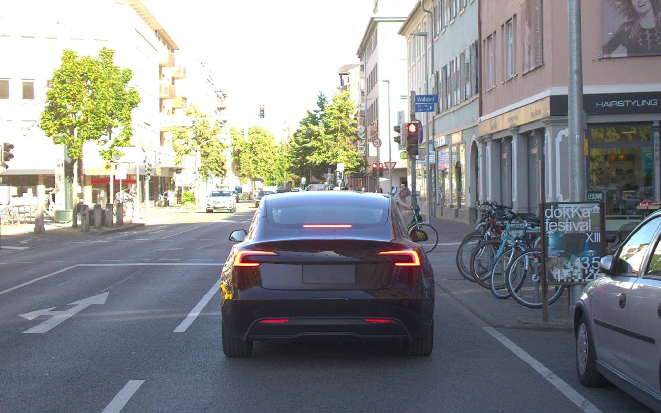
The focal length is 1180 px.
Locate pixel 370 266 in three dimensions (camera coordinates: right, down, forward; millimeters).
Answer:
(337, 515, 9482)

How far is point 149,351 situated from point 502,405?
3816mm

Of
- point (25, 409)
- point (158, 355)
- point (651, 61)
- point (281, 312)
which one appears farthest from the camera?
point (651, 61)

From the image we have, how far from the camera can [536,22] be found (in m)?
34.6

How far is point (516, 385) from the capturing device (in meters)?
9.03

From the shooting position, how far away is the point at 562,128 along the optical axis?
31242mm

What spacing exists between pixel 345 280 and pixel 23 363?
289 cm

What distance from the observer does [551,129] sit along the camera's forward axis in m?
34.0

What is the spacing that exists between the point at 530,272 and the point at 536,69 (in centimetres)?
2036

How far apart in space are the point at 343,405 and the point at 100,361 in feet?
9.35

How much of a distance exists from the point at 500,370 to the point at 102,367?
10.8ft

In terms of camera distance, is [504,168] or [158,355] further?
[504,168]

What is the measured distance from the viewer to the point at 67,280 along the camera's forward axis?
19574 millimetres

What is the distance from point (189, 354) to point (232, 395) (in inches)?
81.0

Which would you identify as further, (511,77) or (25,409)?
(511,77)

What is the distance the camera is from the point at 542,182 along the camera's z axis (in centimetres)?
3627

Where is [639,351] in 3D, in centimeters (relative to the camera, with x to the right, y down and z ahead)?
(195, 93, 738)

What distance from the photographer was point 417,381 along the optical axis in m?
9.25

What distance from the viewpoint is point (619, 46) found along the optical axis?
30.7 metres

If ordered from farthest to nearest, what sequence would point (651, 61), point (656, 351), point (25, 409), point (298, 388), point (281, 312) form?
1. point (651, 61)
2. point (281, 312)
3. point (298, 388)
4. point (25, 409)
5. point (656, 351)

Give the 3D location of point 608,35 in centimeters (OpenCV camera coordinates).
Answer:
(732, -433, 3083)

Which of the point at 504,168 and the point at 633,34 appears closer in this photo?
the point at 633,34

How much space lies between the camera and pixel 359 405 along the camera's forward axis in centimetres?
823
